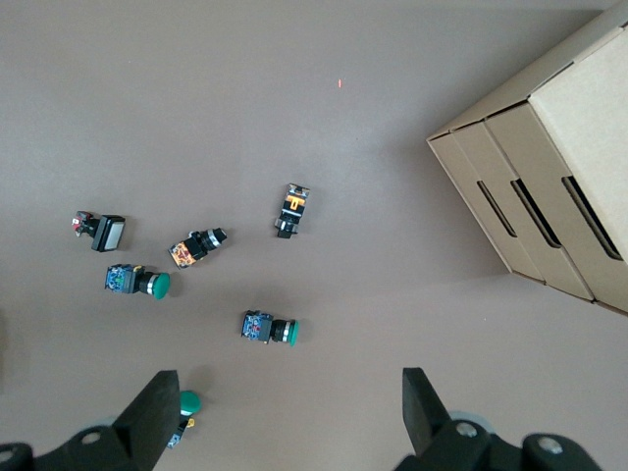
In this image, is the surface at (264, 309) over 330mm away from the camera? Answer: Yes.
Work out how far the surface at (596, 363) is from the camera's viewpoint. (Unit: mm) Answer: 599
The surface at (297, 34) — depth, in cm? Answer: 51.7
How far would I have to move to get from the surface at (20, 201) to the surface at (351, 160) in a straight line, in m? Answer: 0.470
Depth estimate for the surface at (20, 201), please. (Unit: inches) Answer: 20.7
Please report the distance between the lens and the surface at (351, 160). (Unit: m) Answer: 0.542
